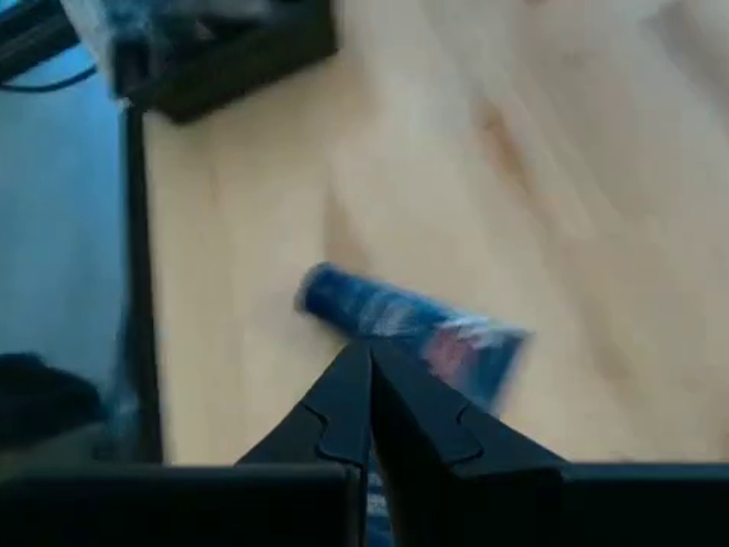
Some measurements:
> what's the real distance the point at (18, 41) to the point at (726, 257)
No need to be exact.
Roughly 55 cm.
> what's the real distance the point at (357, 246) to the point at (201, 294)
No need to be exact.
Roughly 10 cm.
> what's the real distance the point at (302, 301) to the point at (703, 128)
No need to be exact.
Roughly 21 cm.
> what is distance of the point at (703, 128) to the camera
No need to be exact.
Roughly 24 cm.
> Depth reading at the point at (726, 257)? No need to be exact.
Roughly 22 cm.
